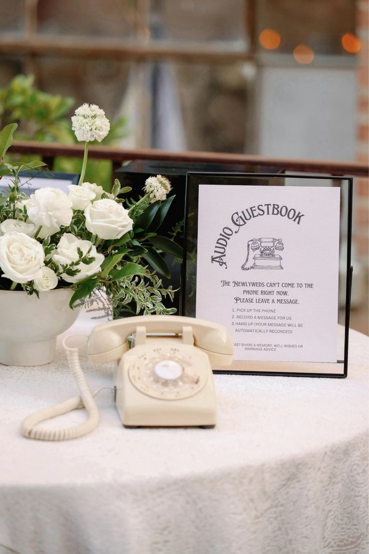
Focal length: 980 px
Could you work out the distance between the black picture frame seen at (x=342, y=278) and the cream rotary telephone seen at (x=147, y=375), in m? 0.39
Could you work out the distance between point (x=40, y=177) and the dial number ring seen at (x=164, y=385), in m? 0.76
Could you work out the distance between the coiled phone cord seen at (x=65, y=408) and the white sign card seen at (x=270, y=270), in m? 0.39
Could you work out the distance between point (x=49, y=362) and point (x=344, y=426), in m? 0.47
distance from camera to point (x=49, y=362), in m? 1.50
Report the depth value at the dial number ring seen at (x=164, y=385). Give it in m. 1.29
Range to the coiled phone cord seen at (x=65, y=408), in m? 1.30
